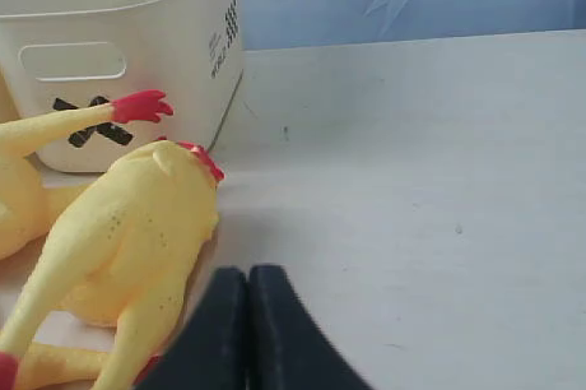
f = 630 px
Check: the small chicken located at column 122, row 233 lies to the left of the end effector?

Yes

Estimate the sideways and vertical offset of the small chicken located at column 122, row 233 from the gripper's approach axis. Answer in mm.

63 millimeters to the left; 87 millimeters down

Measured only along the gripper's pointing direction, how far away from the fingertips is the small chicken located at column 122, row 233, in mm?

191 millimeters

